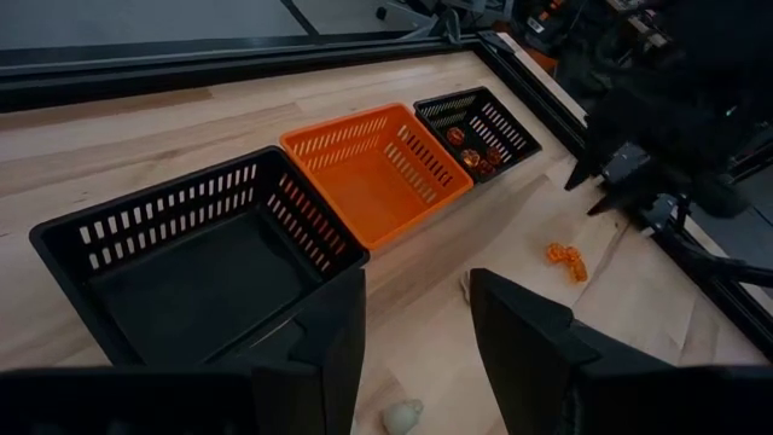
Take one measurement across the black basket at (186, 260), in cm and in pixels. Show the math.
True span ≈ 11.3 cm
Edge pixels: (176, 179), (232, 345)
Span in pixels = √((232 - 176)² + (345 - 179)²) = 175 px
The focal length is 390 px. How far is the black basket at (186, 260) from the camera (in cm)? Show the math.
Depth = focal length × true span / span in pixels = 390 × 11.3 / 175 = 25.2 cm
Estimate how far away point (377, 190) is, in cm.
39.4
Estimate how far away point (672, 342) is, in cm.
48.3
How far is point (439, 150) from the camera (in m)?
0.39
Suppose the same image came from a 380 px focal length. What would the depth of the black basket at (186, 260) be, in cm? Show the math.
Depth = focal length × true span / span in pixels = 380 × 11.3 / 175 = 24.5 cm
